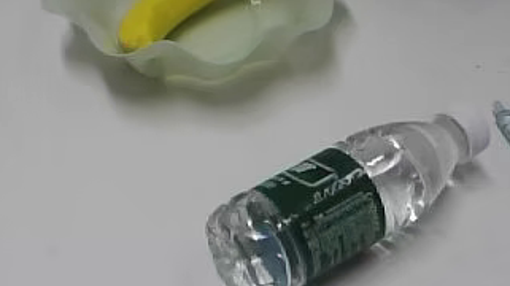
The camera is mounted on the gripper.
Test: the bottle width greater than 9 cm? No
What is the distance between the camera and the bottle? The depth is 36.8 cm.
